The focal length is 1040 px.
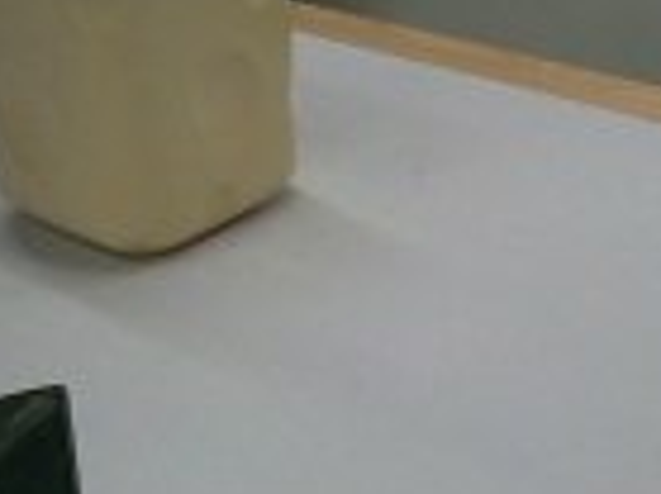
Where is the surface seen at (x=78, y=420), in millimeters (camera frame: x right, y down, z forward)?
(-62, 44, 262)

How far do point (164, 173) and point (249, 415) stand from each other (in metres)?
0.09

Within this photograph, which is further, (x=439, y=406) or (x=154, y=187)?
(x=154, y=187)

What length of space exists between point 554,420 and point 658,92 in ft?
0.98

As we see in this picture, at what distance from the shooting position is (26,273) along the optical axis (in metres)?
0.33

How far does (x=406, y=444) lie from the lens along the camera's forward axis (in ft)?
0.81

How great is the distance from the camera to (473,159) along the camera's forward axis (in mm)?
395

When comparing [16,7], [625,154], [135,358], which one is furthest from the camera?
[625,154]

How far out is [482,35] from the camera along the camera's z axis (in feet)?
5.59

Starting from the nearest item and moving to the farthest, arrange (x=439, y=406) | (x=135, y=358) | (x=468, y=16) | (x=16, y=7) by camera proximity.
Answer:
(x=439, y=406) < (x=135, y=358) < (x=16, y=7) < (x=468, y=16)

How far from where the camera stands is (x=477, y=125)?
42.7cm

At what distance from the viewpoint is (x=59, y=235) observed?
0.35 m

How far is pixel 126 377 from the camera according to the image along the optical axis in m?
0.28

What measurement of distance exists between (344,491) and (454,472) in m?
0.03

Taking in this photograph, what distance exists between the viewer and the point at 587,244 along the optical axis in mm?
332

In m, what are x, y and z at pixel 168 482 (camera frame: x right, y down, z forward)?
(-0.037, 0.054, 0.239)

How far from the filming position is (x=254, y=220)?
35.5 cm

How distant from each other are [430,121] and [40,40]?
176 mm

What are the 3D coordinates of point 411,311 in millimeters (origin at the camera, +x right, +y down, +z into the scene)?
(24, 19, 300)

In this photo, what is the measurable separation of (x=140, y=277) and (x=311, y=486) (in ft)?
0.38

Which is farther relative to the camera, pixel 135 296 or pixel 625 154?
pixel 625 154

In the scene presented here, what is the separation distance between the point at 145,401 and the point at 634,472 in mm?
123

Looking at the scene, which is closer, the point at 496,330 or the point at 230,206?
the point at 496,330
